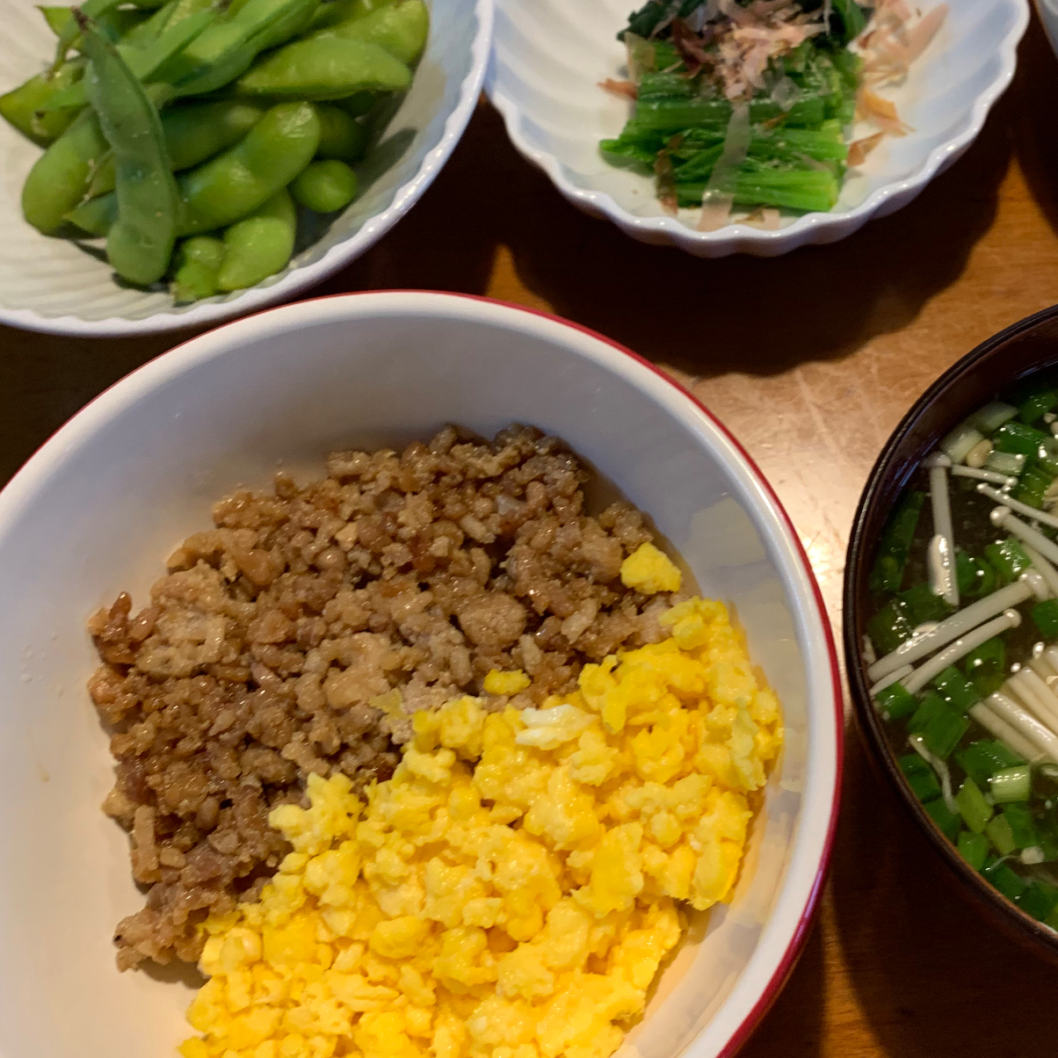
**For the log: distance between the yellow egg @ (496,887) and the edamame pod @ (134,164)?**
Approximately 13.4 cm.

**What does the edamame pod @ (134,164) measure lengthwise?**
Approximately 4.5 cm.

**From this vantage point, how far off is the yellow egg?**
Approximately 20.4 cm.

